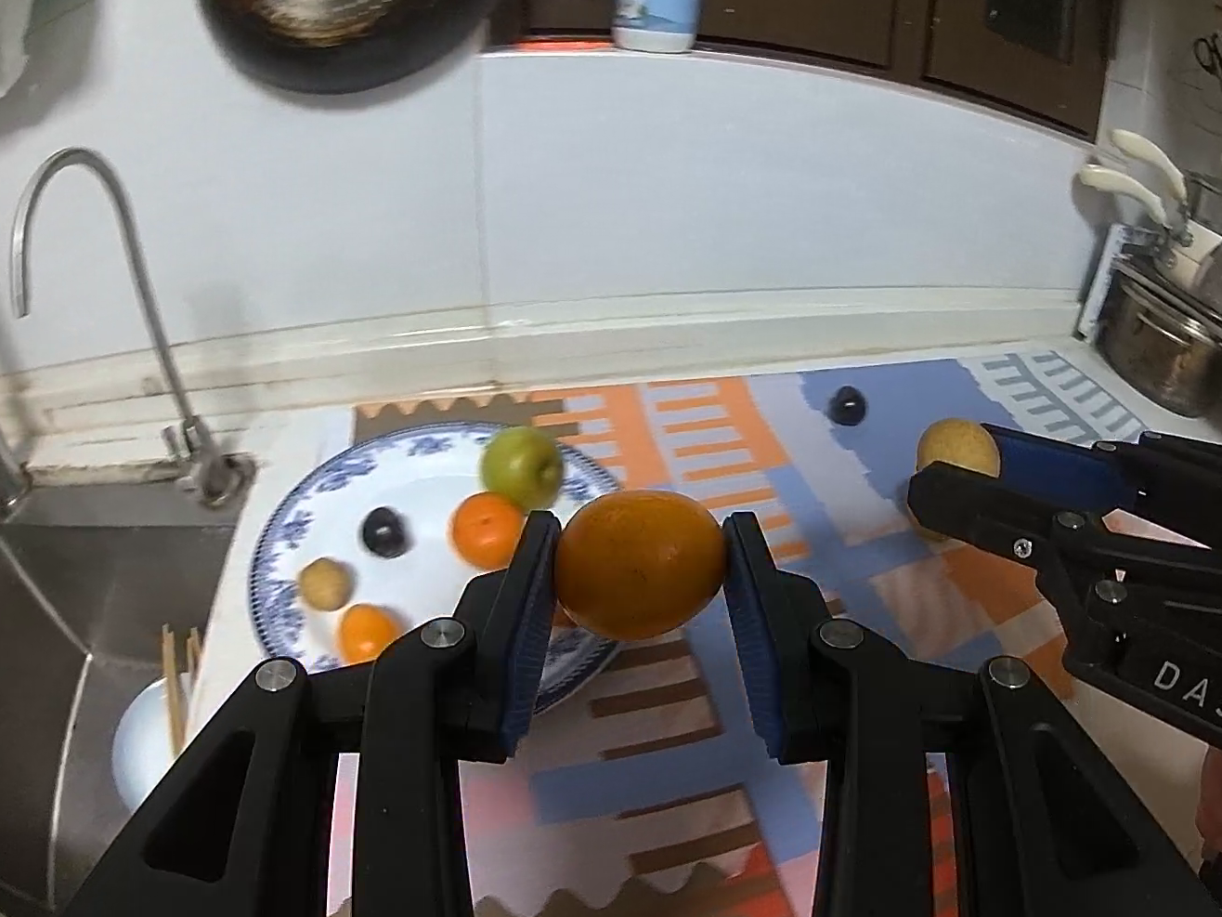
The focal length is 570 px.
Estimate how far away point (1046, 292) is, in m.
0.571
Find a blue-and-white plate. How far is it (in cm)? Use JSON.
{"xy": [422, 470], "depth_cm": 34.3}
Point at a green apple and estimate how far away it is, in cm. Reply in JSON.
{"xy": [520, 462], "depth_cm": 30.3}
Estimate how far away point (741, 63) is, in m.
0.365
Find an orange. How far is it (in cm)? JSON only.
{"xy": [639, 562], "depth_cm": 10.3}
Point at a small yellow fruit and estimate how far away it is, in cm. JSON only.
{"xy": [324, 583], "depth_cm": 24.3}
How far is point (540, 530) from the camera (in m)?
0.111
